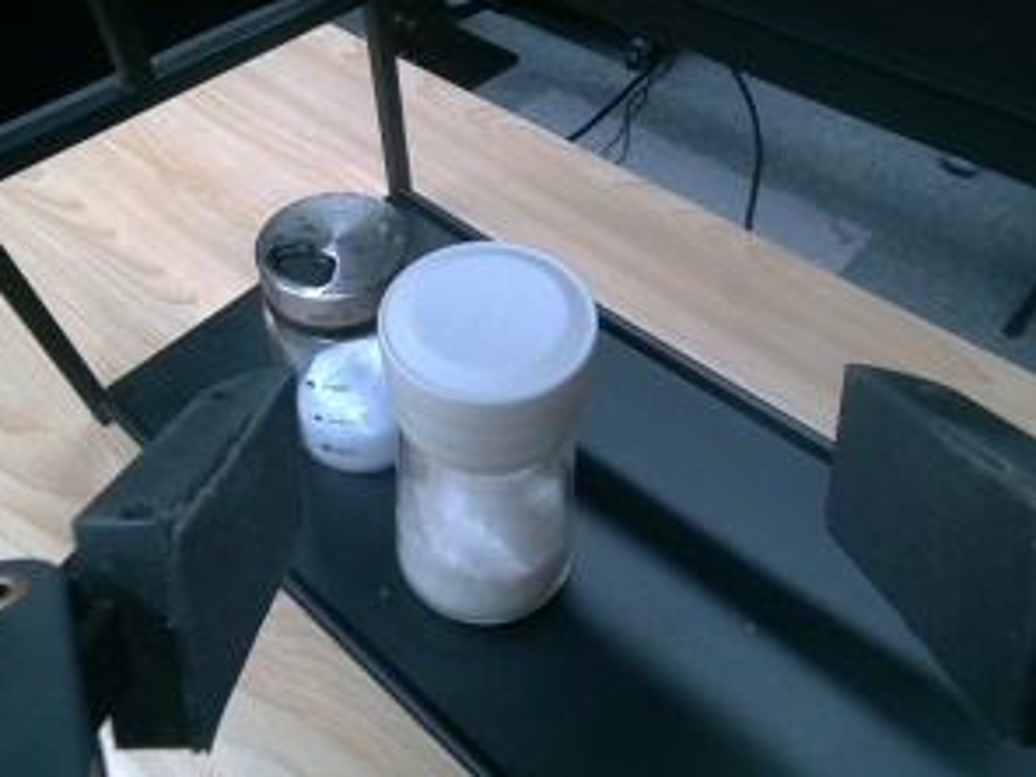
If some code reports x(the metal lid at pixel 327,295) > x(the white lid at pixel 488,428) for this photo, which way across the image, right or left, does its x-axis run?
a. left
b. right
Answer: a.
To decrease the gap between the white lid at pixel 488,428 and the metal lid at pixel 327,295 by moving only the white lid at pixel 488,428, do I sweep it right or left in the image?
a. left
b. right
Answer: a.
